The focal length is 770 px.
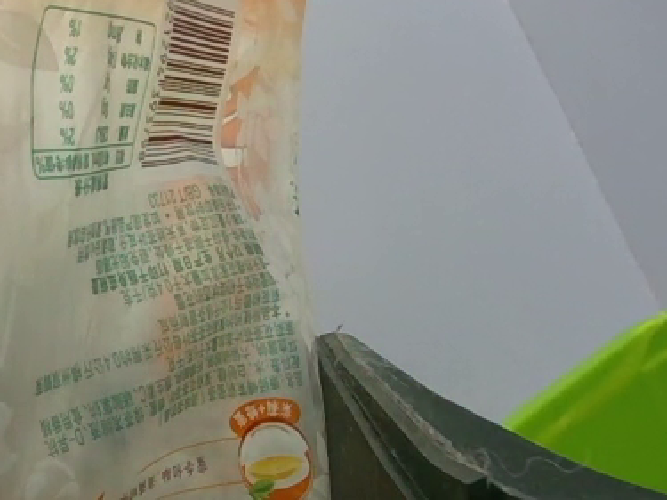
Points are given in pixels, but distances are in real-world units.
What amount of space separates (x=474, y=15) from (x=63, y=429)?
100.7 cm

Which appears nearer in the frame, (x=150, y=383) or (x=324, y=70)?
(x=150, y=383)

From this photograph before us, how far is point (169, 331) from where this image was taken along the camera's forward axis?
108 millimetres

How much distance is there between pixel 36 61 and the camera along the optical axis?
9.4cm

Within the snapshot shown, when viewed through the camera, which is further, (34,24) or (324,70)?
(324,70)

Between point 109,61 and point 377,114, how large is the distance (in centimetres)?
88.8

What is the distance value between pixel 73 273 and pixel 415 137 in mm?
911

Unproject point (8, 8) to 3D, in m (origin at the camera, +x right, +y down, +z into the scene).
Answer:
(-0.041, -0.031, 0.091)

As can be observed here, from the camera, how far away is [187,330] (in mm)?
110

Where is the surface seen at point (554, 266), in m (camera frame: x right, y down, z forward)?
(0.266, 0.020, 1.035)

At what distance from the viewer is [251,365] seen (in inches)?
4.59

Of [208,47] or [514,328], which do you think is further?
[514,328]

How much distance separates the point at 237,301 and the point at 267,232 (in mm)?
14

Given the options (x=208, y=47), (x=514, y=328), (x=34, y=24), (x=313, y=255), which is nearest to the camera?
(x=34, y=24)

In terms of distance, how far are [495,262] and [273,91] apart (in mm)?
903

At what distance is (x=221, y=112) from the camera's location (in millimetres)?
120

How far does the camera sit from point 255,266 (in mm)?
121

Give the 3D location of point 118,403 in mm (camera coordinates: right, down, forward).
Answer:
(-29, 21, 102)

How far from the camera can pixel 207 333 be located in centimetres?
11.2

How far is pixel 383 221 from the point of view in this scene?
0.97 meters

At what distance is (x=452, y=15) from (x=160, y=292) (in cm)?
97.5

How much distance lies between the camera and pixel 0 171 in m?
0.09

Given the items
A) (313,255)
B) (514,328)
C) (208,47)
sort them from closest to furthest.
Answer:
1. (208,47)
2. (313,255)
3. (514,328)
